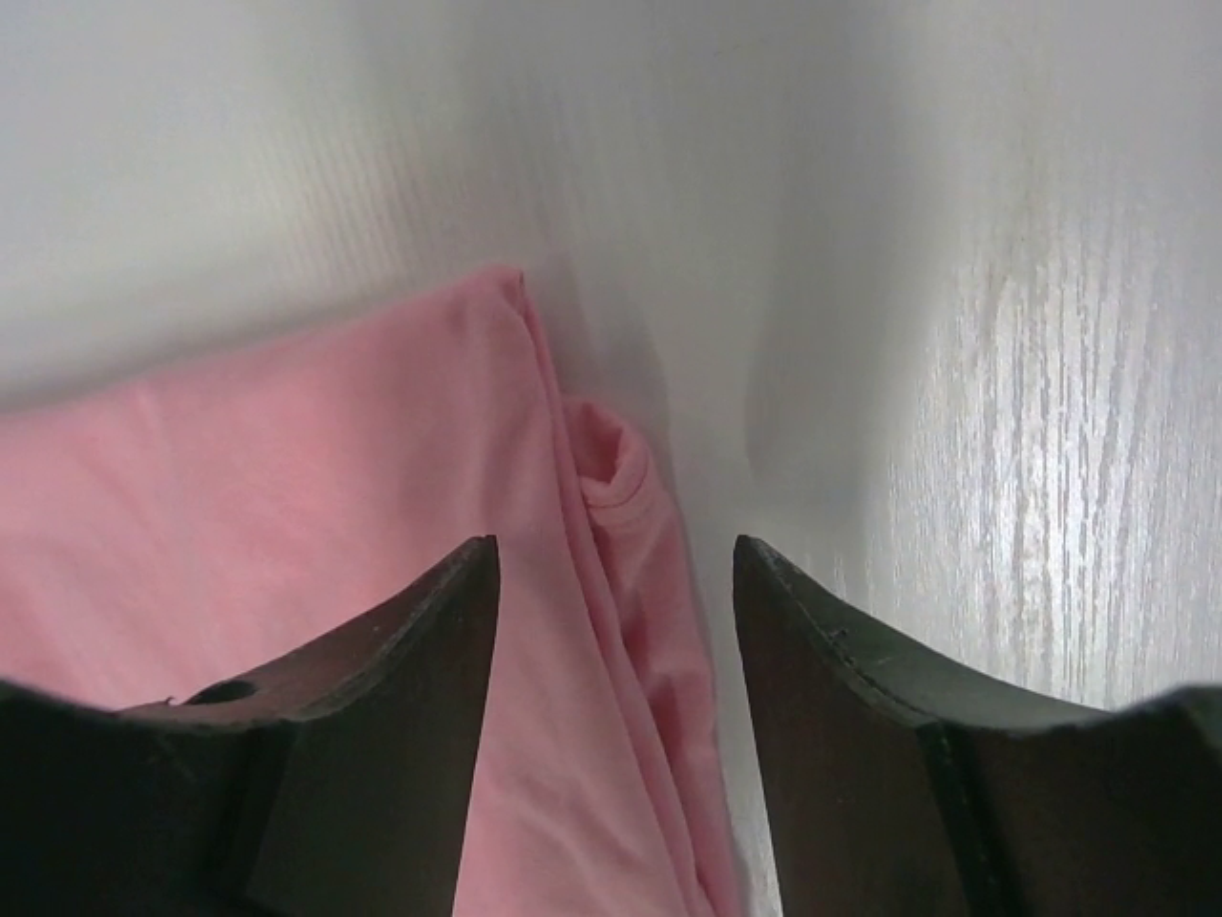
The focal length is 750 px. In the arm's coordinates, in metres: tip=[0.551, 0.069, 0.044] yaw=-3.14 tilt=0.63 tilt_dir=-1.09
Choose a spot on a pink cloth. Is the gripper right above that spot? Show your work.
Pink cloth: pixel (205, 514)
Spot straight below the gripper: (636, 513)
Gap right in the image: about -0.121 m
Gap up in the image: about -0.015 m
Image right, in the arm's axes = (cos(yaw), sin(yaw)) = (cos(-3.14), sin(-3.14)) = (-1.000, -0.002)
Image up, in the arm's axes = (-sin(yaw), cos(yaw)) = (0.002, -1.000)
Move = gap right * image right + gap up * image up = -0.121 * (-1.000, -0.002) + (-0.015) * (0.002, -1.000) = (0.121, 0.015) m
Goal = tip + move = (0.551, 0.069) + (0.121, 0.015) = (0.672, 0.084) m
Length of the move = sqrt(0.121^2 + 0.015^2) = 0.122 m
Lined up (within 0.02 m)? 0.122 >= 0.02, so no
